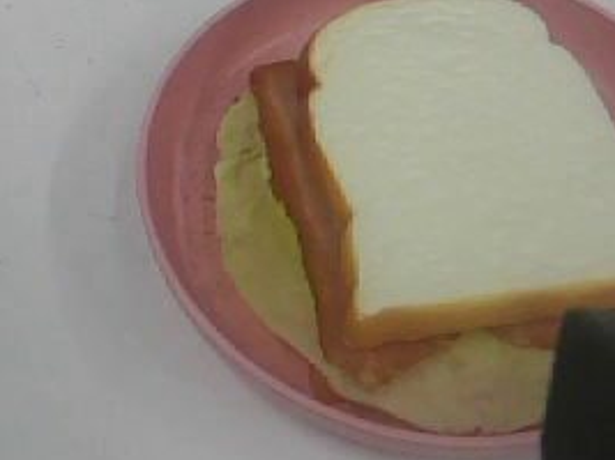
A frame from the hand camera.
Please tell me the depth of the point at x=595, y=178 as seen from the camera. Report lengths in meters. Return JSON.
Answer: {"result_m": 0.382}
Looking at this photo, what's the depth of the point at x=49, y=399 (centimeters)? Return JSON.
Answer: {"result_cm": 38.3}
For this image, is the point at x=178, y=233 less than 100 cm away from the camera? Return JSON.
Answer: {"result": true}
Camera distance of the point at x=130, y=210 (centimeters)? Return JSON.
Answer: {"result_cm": 42.8}
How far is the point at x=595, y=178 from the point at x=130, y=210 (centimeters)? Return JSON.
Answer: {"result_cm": 16.6}
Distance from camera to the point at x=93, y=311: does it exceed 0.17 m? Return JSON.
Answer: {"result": true}
